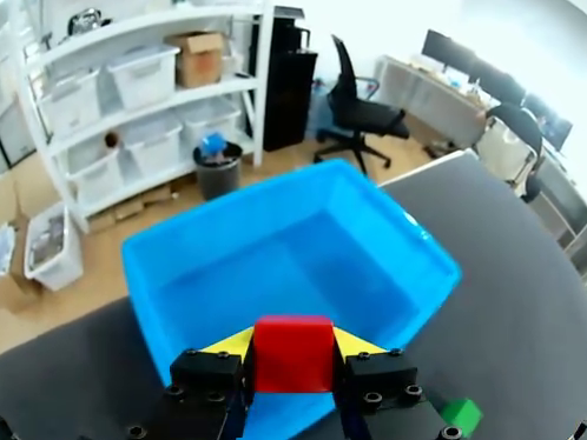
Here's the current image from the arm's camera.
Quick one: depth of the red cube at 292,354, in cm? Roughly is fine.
9
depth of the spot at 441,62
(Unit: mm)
2023
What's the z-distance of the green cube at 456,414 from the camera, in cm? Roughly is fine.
13
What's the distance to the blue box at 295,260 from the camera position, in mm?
247
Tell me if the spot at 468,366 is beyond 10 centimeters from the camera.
Yep.
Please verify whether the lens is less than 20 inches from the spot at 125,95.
Nope.
